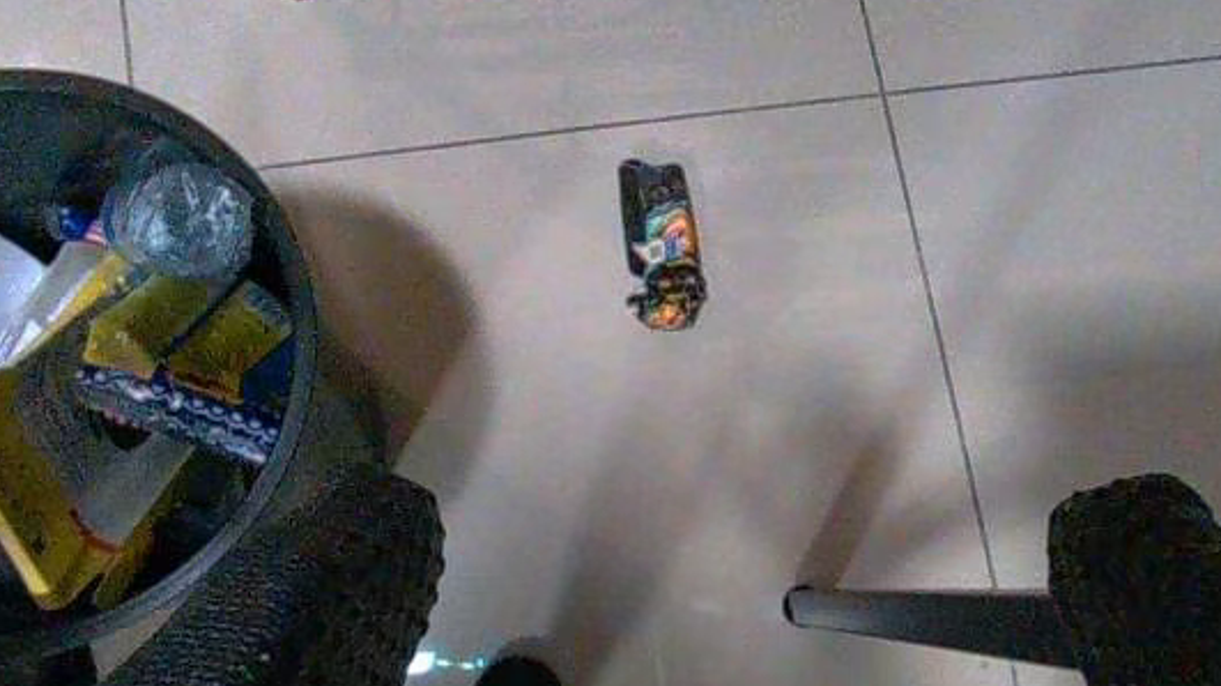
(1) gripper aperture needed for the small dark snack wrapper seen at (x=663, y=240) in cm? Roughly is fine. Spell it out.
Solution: Six centimetres
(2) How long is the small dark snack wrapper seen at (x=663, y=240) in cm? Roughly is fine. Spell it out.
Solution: Twelve centimetres
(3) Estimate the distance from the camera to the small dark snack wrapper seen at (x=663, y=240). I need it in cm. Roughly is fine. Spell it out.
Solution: Sixty-eight centimetres
